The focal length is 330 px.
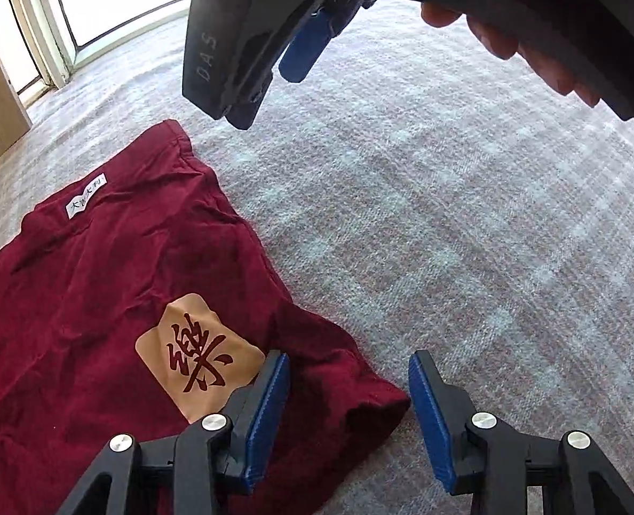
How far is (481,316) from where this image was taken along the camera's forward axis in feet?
0.441

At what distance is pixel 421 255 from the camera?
0.494 feet

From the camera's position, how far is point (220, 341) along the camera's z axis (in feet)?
0.405

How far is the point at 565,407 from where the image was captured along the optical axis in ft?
0.358

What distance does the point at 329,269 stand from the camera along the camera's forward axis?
5.84 inches

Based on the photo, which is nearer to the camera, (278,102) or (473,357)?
(473,357)

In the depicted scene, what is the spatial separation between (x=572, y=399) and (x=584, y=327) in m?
0.040

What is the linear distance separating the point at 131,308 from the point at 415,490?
141mm

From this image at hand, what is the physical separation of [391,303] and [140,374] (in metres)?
0.113

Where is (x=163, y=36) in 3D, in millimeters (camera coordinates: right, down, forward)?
(-209, -289, 325)

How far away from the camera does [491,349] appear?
0.127m

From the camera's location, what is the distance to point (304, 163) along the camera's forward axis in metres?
0.182

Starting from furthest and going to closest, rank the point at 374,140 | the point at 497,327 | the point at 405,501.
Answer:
the point at 374,140
the point at 497,327
the point at 405,501

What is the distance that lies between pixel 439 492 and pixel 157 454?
10.1 centimetres

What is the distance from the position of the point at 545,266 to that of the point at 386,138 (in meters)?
0.119

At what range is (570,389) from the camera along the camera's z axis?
0.113 metres

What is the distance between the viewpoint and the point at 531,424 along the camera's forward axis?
0.108 metres

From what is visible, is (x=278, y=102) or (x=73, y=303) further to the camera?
(x=278, y=102)

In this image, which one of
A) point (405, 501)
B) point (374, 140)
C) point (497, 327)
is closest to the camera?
point (405, 501)

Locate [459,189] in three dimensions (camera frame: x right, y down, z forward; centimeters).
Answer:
(7.9, -3.9, 16.9)

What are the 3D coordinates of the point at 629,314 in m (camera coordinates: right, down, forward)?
(0.185, 0.032, 0.127)

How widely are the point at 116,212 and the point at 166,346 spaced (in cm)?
8.7

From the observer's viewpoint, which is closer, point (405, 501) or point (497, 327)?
point (405, 501)
